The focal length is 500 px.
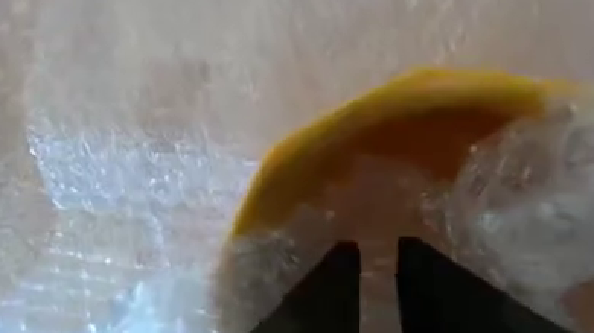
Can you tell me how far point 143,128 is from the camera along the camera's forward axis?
0.189 m

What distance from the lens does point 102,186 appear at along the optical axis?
0.196 m

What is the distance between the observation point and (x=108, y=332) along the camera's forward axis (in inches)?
7.87

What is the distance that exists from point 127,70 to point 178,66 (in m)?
0.021

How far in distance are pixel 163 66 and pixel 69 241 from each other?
8.0 cm

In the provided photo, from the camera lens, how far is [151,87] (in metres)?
0.187

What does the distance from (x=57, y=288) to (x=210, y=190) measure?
7.9 centimetres

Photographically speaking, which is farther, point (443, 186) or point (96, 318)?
point (96, 318)

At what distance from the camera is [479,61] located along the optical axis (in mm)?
159

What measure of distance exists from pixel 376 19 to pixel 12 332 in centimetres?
19.2

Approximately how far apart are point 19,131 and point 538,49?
19.4 centimetres

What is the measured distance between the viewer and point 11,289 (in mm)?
209

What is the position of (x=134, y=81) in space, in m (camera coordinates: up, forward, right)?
(0.031, 0.188, -0.059)

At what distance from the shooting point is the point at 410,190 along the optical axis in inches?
5.73

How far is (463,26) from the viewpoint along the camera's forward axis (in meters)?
0.159

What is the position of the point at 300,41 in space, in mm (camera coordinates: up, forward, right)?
(43, 173, 2)

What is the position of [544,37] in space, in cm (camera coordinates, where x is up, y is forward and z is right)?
(4.2, 15.4, 8.0)

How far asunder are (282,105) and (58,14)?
0.305 ft

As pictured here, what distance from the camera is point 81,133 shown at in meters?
0.196

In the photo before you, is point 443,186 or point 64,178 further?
point 64,178
